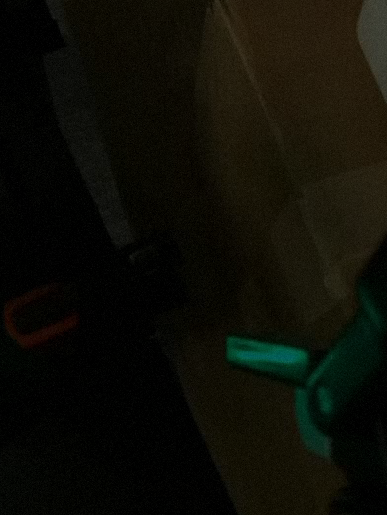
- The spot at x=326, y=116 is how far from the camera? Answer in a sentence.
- The z-distance from the camera to the spot at x=326, y=116 is 43.1 centimeters.
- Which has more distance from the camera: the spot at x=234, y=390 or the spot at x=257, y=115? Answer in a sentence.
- Given the spot at x=257, y=115 and the spot at x=234, y=390, the farther one from the lens is the spot at x=234, y=390.
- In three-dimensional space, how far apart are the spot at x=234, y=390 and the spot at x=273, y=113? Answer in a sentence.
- Taking depth into account, the spot at x=234, y=390 and the spot at x=273, y=113 are 31.1 centimeters apart.
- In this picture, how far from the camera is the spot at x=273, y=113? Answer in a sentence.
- The spot at x=273, y=113 appears at a camera distance of 43.1 centimeters.
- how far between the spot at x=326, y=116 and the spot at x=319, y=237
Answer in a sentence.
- distance from the spot at x=326, y=116 to the spot at x=319, y=237 is roughly 7.4 centimeters
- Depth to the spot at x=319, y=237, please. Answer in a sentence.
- From the viewpoint of this photo, the spot at x=319, y=237 is 41.4 centimeters away.
